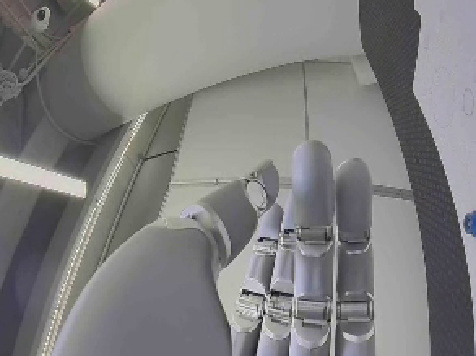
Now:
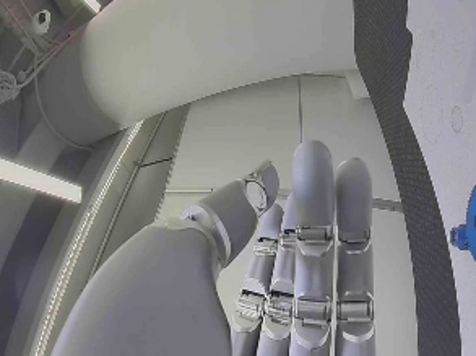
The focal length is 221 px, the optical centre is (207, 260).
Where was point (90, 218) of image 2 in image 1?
[95, 214]
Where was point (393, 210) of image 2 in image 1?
[404, 198]
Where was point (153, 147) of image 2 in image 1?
[157, 139]
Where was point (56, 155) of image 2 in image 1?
[59, 151]
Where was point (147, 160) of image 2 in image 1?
[151, 152]
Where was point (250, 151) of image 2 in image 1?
[256, 140]
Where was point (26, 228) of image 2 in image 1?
[32, 225]
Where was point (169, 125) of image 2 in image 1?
[173, 117]
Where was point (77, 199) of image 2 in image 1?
[81, 194]
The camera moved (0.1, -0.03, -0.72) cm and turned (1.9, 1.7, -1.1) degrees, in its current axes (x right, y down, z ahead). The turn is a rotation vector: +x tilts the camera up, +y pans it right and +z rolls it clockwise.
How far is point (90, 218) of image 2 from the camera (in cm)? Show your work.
In image 1: (95, 214)
Lens distortion: too large to triangulate
Estimated depth: about 158.2 cm
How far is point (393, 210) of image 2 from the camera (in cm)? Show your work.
In image 1: (404, 198)
Lens distortion: too large to triangulate
Estimated depth: about 94.4 cm
